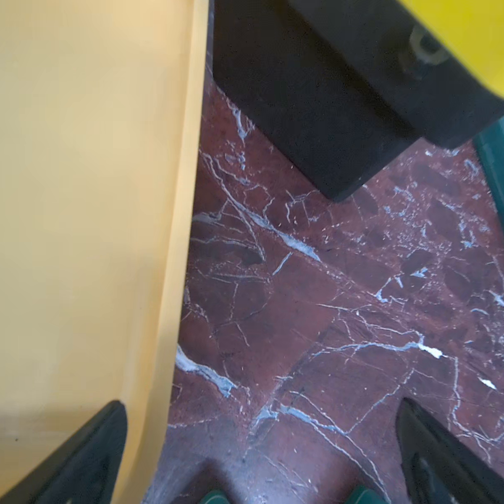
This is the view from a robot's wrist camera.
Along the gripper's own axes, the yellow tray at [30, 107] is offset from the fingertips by 15 cm to the left, 8 cm up and 14 cm forward.
